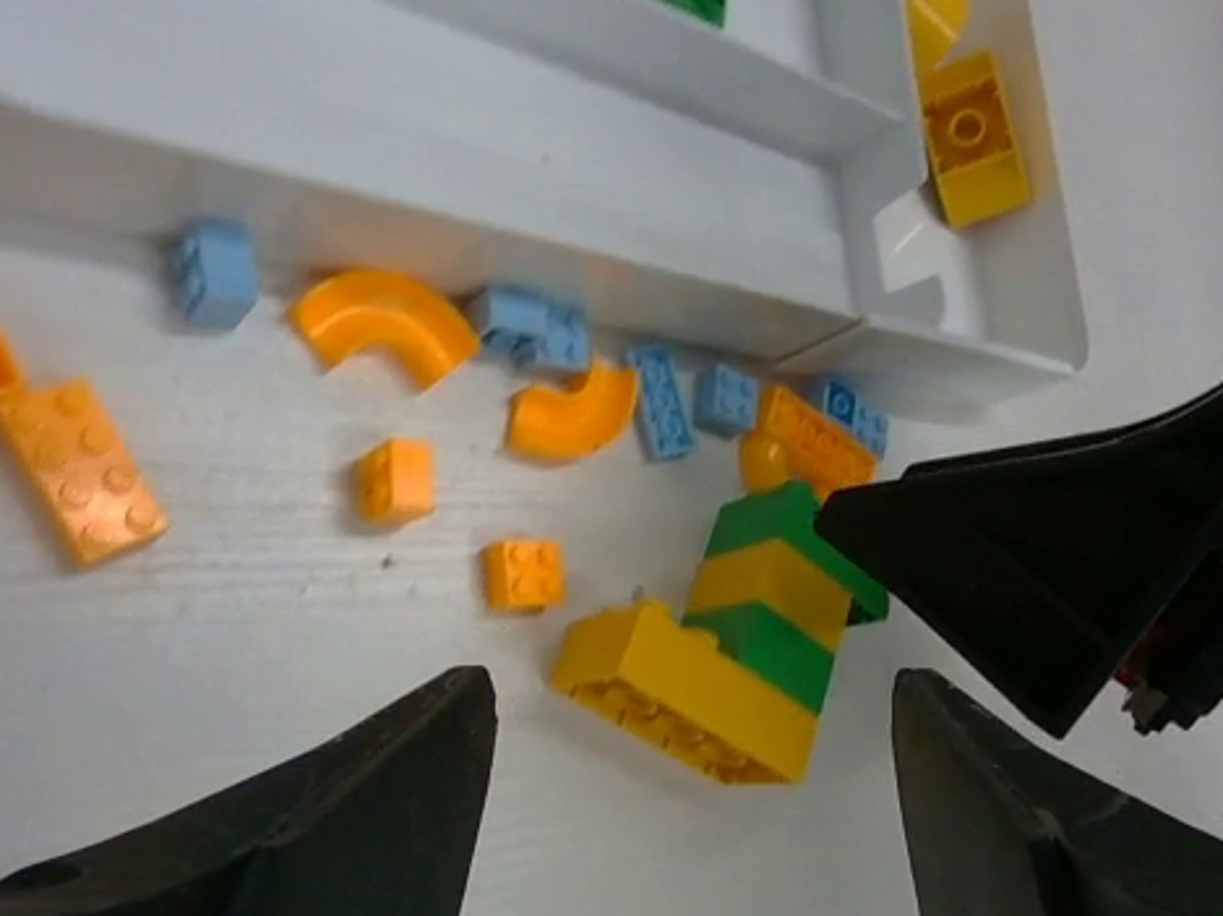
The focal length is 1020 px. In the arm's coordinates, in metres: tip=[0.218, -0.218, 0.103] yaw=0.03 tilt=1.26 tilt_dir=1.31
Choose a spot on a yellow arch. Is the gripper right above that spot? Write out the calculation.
Yellow arch: pixel (361, 309)
Spot straight below the gripper: (404, 744)
Error right in the image ≈ -0.023 m
Error up in the image ≈ 0.095 m
Image right, in the arm's axes = (cos(yaw), sin(yaw)) = (cos(0.03), sin(0.03)) = (1.000, 0.030)
Image up, in the arm's axes = (-sin(yaw), cos(yaw)) = (-0.030, 1.000)
Move = error right · image right + error up · image up = -0.023 · (1.000, 0.030) + 0.095 · (-0.030, 1.000) = (-0.026, 0.094) m
Target = tip + move = (0.218, -0.218) + (-0.026, 0.094) = (0.192, -0.124) m
Length of the move = √((-0.026)² + 0.094²) = 0.098 m
Lined up (within 0.02 m)? 0.098 ≥ 0.02, so no
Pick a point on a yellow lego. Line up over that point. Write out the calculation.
Yellow lego: pixel (650, 674)
Spot straight below the gripper: (404, 744)
Error right in the image ≈ 0.046 m
Error up in the image ≈ 0.017 m
Image right, in the arm's axes = (cos(yaw), sin(yaw)) = (cos(0.03), sin(0.03)) = (1.000, 0.030)
Image up, in the arm's axes = (-sin(yaw), cos(yaw)) = (-0.030, 1.000)
Move = error right · image right + error up · image up = 0.046 · (1.000, 0.030) + 0.017 · (-0.030, 1.000) = (0.045, 0.018) m
Target = tip + move = (0.218, -0.218) + (0.045, 0.018) = (0.263, -0.200) m
Length of the move = √(0.045² + 0.018²) = 0.048 m
Lined up already (within 0.02 m)? 0.048 ≥ 0.02, so no
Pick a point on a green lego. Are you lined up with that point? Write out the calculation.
Green lego: pixel (778, 512)
Spot straight below the gripper: (404, 744)
Error right in the image ≈ 0.089 m
Error up in the image ≈ 0.066 m
Image right, in the arm's axes = (cos(yaw), sin(yaw)) = (cos(0.03), sin(0.03)) = (1.000, 0.030)
Image up, in the arm's axes = (-sin(yaw), cos(yaw)) = (-0.030, 1.000)
Move = error right · image right + error up · image up = 0.089 · (1.000, 0.030) + 0.066 · (-0.030, 1.000) = (0.087, 0.069) m
Target = tip + move = (0.218, -0.218) + (0.087, 0.069) = (0.305, -0.149) m
Length of the move = √(0.087² + 0.069²) = 0.111 m
Lined up (within 0.02 m)? 0.111 ≥ 0.02, so no
